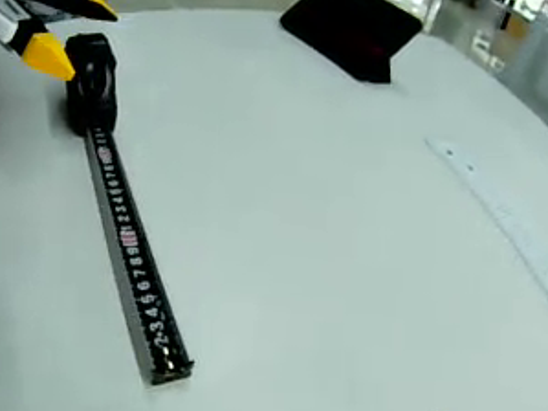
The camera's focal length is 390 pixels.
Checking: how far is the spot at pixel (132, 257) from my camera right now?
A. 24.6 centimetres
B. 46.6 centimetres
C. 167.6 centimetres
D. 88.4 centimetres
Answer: A
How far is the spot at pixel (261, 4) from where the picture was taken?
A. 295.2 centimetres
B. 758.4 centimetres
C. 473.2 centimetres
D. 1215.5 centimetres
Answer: A
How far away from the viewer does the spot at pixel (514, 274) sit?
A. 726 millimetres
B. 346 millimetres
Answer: B
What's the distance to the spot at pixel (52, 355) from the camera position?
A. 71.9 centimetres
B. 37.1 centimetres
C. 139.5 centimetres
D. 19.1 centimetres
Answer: D
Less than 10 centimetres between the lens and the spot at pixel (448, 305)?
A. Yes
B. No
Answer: B
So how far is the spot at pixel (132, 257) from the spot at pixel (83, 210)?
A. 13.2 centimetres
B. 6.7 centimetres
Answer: B
